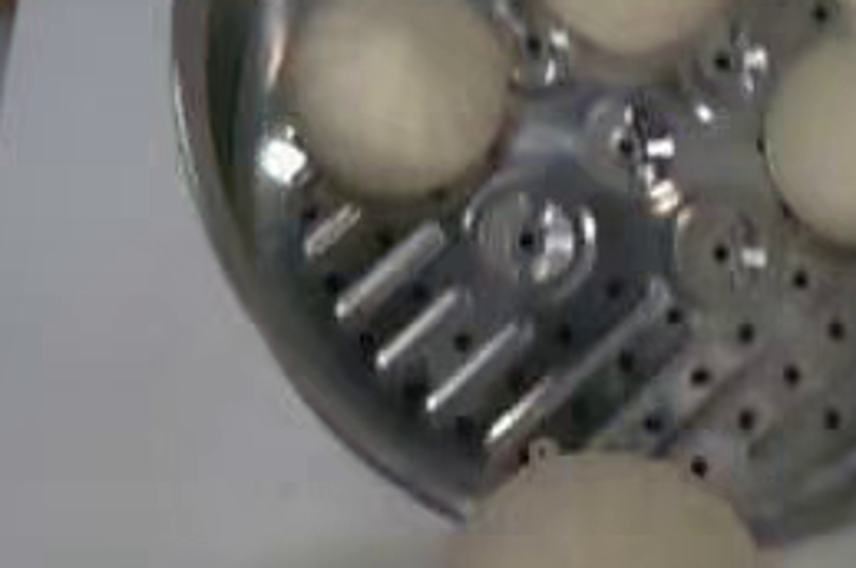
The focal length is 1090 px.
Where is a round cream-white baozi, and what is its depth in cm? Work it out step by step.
Position in the image: (398, 64)
Endpoints: (299, 38), (494, 135)
Size in the image = √((494 − 299)² + (135 − 38)²) = 218 px
Physical size ≈ 7.0 cm
Depth = focal length × physical size ÷ size in the image = 1090 × 7.0 ÷ 218 = 35.0 cm
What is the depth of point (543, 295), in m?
0.393
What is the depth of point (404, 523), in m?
0.524
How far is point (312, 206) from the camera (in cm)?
38.5
